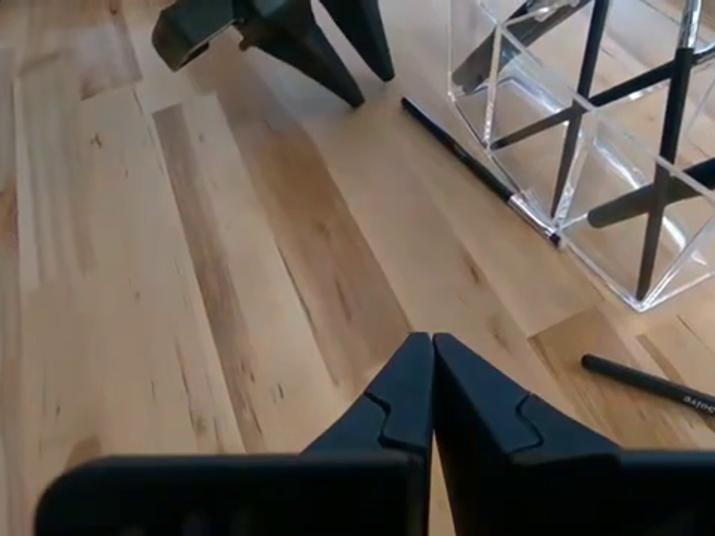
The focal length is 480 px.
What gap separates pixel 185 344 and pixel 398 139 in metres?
0.167

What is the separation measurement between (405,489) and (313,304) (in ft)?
0.676

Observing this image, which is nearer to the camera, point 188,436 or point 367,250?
point 188,436

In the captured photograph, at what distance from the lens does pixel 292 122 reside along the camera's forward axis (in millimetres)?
313

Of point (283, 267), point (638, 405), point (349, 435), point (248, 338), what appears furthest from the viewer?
point (283, 267)

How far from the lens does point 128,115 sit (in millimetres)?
336

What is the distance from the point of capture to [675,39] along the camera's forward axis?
0.316 metres

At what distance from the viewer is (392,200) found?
0.881ft

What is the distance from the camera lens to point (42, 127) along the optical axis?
33.9cm

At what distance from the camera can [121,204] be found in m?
0.290

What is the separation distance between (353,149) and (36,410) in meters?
0.208

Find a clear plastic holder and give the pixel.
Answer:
(627, 164)

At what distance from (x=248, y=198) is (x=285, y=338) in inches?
3.70

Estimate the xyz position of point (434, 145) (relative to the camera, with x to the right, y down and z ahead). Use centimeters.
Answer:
(4.7, -7.4, 28.8)

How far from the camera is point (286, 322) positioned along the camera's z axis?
23.5 cm

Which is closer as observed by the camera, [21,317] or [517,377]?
[517,377]

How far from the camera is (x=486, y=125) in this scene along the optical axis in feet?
0.940

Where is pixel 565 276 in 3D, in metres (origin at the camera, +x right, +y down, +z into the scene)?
(0.102, 0.004, 0.229)

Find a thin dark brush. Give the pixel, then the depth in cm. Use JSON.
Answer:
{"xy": [480, 161], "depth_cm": 27.6}
